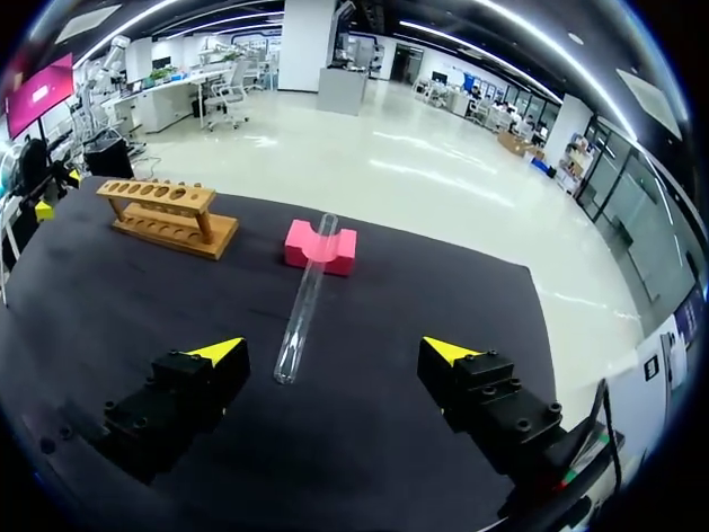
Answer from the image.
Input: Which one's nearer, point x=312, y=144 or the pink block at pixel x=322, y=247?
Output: the pink block at pixel x=322, y=247
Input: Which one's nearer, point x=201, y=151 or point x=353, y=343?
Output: point x=353, y=343
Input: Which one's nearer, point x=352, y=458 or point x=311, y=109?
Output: point x=352, y=458
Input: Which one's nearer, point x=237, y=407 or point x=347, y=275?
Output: point x=237, y=407
